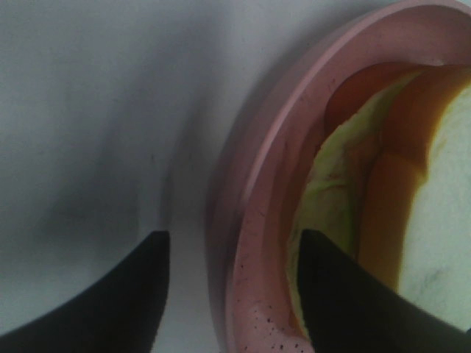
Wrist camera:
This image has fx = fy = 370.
Straight-line distance, gripper fingertips to the round pink plate at <243, 290>? I need it in centimeters. Roughly is fine.

roughly 5cm

